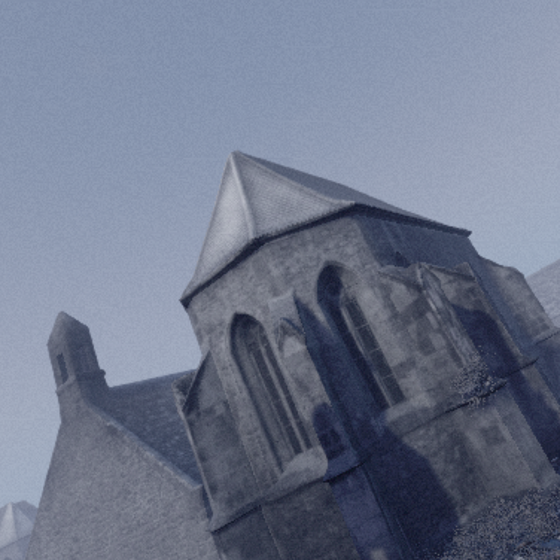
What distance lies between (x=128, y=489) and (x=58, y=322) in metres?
8.76

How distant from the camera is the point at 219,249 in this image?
43.0ft

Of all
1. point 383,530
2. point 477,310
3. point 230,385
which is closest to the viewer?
point 383,530

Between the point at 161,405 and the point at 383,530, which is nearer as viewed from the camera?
the point at 383,530

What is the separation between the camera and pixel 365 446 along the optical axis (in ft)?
33.8

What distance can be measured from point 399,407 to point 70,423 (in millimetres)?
17022

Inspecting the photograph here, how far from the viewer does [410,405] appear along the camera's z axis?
1093 cm

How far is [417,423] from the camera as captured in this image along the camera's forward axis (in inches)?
412

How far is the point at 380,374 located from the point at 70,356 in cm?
1670

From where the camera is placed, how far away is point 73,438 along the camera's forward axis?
74.3 feet

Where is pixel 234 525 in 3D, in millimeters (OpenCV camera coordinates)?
(-898, 5170, 11034)

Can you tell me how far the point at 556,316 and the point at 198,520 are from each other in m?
53.9

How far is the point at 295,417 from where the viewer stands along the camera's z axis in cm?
1159

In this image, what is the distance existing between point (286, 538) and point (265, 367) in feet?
11.9

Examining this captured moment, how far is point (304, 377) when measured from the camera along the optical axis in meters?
9.76

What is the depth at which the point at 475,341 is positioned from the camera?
42.4 feet

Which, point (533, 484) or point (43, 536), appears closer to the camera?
point (533, 484)

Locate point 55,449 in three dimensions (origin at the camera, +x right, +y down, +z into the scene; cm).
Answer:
(-985, 737, 2343)

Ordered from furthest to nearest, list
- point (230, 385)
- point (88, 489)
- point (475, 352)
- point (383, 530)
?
point (88, 489) → point (230, 385) → point (475, 352) → point (383, 530)

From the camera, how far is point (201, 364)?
40.3 ft

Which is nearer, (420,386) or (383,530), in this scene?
(383,530)

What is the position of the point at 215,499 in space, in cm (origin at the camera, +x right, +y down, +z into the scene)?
(-134, 472, 1122)

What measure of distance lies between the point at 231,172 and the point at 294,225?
440 centimetres
